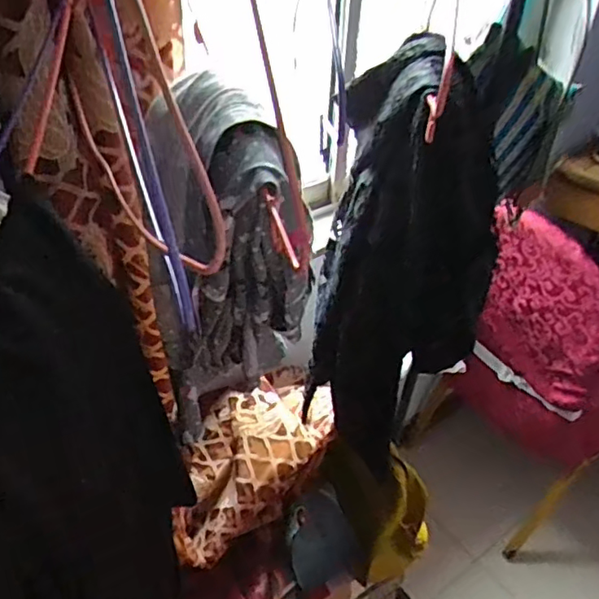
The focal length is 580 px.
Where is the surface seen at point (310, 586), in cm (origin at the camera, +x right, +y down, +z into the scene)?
(2.0, 51.9, 105.0)

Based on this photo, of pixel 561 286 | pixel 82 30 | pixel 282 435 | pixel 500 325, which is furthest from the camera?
pixel 500 325

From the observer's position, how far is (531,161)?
2.505 feet

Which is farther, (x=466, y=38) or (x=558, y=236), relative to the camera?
(x=558, y=236)

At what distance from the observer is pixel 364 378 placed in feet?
2.346

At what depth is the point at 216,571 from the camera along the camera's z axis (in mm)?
856

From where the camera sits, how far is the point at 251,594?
2.965ft

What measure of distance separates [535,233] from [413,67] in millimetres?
611

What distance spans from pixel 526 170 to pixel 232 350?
46.6 cm

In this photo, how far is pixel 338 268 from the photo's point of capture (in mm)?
665

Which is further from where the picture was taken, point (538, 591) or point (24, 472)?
point (538, 591)

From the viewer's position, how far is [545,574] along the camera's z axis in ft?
5.061

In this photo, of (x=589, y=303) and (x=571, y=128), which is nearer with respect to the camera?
(x=589, y=303)

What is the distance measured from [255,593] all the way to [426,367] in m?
0.459

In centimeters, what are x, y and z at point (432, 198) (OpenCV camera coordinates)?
(14.2, -10.8, 61.9)

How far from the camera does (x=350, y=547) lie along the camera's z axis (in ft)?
3.495

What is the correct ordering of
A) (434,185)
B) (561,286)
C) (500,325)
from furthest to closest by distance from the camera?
(500,325), (561,286), (434,185)

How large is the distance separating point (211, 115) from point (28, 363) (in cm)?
30.1

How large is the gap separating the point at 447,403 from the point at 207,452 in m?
0.813

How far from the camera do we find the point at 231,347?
0.629 m

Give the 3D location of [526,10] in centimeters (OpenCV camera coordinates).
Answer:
(25.3, -32.2, 64.7)

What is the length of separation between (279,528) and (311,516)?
0.340 feet

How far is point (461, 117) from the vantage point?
0.558m
